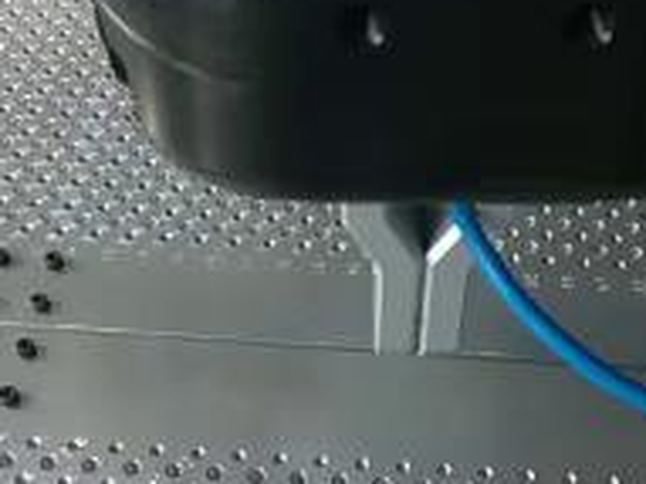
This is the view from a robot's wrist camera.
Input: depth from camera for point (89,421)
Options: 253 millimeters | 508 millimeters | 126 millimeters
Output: 508 millimeters
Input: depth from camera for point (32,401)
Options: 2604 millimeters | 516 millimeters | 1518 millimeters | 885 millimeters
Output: 516 millimeters
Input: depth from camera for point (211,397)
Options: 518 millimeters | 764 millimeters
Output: 518 millimeters
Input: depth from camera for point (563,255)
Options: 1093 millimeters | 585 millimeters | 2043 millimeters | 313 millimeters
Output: 585 millimeters
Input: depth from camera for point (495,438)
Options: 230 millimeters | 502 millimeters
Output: 502 millimeters
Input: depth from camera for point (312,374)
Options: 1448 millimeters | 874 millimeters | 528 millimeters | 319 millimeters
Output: 528 millimeters
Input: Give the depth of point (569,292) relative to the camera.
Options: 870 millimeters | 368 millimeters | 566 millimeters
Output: 566 millimeters
